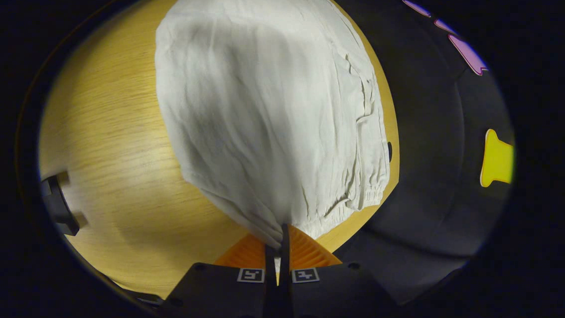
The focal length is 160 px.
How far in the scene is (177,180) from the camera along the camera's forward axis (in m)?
0.093

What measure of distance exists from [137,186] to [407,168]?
63.7 cm

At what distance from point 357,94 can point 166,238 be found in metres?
0.318

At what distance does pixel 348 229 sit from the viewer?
0.789ft

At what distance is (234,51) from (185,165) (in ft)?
0.368

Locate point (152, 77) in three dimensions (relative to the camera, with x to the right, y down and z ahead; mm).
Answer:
(-94, -68, 72)

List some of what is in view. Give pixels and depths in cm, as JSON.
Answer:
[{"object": "gathered elastic waistband", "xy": [351, 205], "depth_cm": 19.3}]

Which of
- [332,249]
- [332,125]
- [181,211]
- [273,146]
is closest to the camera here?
[181,211]

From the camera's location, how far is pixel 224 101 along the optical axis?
104 mm

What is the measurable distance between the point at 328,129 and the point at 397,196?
1.656 ft

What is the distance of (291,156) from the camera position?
0.465 feet

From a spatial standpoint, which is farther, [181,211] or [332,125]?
[332,125]

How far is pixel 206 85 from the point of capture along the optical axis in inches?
3.72

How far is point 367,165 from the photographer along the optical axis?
0.228 meters

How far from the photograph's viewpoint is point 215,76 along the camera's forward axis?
0.316ft

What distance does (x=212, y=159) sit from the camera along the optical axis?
0.340 ft

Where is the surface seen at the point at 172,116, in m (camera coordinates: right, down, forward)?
(-0.074, -0.033, 0.086)
